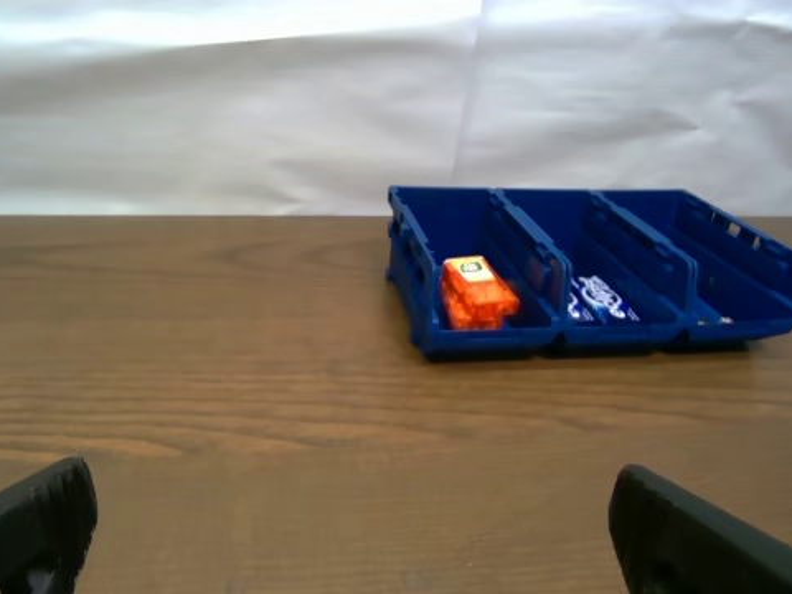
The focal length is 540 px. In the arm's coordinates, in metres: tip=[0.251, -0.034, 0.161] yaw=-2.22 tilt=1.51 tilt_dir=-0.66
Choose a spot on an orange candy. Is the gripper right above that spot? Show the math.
Orange candy: pixel (479, 297)
Spot straight below the gripper: below the picture
Offset right in the picture ≈ 0.093 m
Offset up in the picture ≈ 0.284 m
Picture right, in the arm's axes = (cos(yaw), sin(yaw)) = (cos(-2.22), sin(-2.22)) = (-0.605, -0.797)
Picture up, in the arm's axes = (-sin(yaw), cos(yaw)) = (0.797, -0.605)
Move = offset right × picture right + offset up × picture up = 0.093 × (-0.605, -0.797) + 0.284 × (0.797, -0.605) = (0.170, -0.246) m
New position = tip + move = (0.251, -0.034) + (0.170, -0.246) = (0.421, -0.280) m
Length of the move = √(0.170² + (-0.246)²) = 0.299 m
Lined up (within 0.02 m)? 0.299 ≥ 0.02, so no
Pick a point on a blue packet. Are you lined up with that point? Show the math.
Blue packet: pixel (601, 299)
Spot straight below the gripper: below the picture
Offset right in the picture ≈ 0.191 m
Offset up in the picture ≈ 0.303 m
Picture right, in the arm's axes = (cos(yaw), sin(yaw)) = (cos(-2.22), sin(-2.22)) = (-0.605, -0.797)
Picture up, in the arm's axes = (-sin(yaw), cos(yaw)) = (0.797, -0.605)
Move = offset right × picture right + offset up × picture up = 0.191 × (-0.605, -0.797) + 0.303 × (0.797, -0.605) = (0.126, -0.336) m
New position = tip + move = (0.251, -0.034) + (0.126, -0.336) = (0.377, -0.370) m
Length of the move = √(0.126² + (-0.336)²) = 0.359 m
Lined up (within 0.02 m)? 0.359 ≥ 0.02, so no
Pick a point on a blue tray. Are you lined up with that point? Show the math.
Blue tray: pixel (695, 269)
Spot straight below the gripper: below the picture
Offset right in the picture ≈ 0.243 m
Offset up in the picture ≈ 0.291 m
Picture right, in the arm's axes = (cos(yaw), sin(yaw)) = (cos(-2.22), sin(-2.22)) = (-0.605, -0.797)
Picture up, in the arm's axes = (-sin(yaw), cos(yaw)) = (0.797, -0.605)
Move = offset right × picture right + offset up × picture up = 0.243 × (-0.605, -0.797) + 0.291 × (0.797, -0.605) = (0.085, -0.370) m
New position = tip + move = (0.251, -0.034) + (0.085, -0.370) = (0.336, -0.404) m
Length of the move = √(0.085² + (-0.370)²) = 0.380 m
Lined up (within 0.02 m)? 0.380 ≥ 0.02, so no
